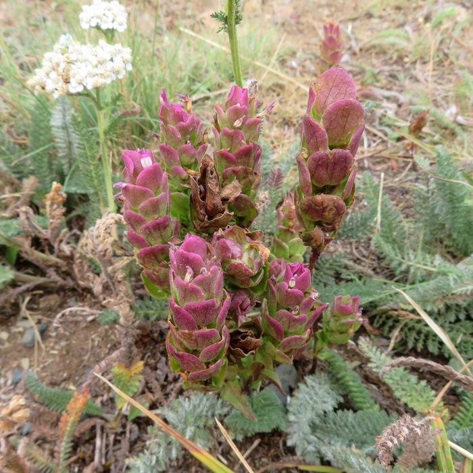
[request] Which one is more distant from the lens: the small stone at (286, 381) or the spot at (136, 138)?
1: the small stone at (286, 381)
2: the spot at (136, 138)
[reply] 2
[request] How far away does the green stem at (104, 153) sit from the point where this was shot?
1: 114.9 centimetres
2: 19.7 centimetres
3: 35.4 centimetres
4: 63.8 centimetres
[reply] 3
[request] In this picture, how far from the camera is the small white flower at (80, 67)?
1: 16.0 centimetres
2: 33.0 centimetres
[reply] 2
